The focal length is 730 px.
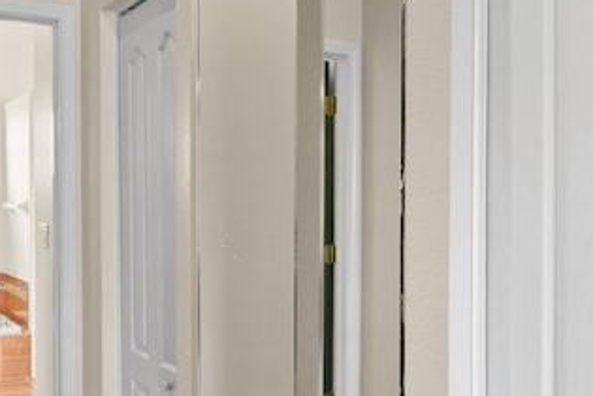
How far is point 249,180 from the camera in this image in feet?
7.03

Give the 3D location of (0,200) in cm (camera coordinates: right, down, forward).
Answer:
(-275, 3, 696)

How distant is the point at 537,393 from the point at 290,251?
1.01 m

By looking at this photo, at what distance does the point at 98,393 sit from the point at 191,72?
1462 millimetres

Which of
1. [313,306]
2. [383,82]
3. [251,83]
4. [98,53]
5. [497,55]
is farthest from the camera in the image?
[98,53]

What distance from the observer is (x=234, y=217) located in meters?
2.18

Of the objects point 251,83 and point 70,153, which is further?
point 70,153

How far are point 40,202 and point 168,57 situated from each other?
1426mm

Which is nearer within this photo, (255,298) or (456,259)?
(456,259)

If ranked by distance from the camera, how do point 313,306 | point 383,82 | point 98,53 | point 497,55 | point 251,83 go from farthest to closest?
point 98,53 → point 251,83 → point 313,306 → point 383,82 → point 497,55

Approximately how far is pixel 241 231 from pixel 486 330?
45.1 inches

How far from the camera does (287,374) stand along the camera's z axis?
6.44 feet

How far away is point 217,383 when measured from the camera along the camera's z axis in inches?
85.5

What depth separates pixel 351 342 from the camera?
1.49 metres

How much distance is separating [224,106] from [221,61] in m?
0.13

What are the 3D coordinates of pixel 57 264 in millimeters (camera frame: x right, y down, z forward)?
(-1016, 287, 3161)

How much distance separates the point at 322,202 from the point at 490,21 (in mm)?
655

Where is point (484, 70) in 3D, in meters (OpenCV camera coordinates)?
(0.29, -0.19, 1.12)

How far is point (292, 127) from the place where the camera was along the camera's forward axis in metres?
1.90

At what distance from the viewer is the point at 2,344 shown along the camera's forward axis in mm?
6142

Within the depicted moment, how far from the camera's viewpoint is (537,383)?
1.04m

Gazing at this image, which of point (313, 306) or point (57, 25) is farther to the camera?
point (57, 25)

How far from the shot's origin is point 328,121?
161 centimetres
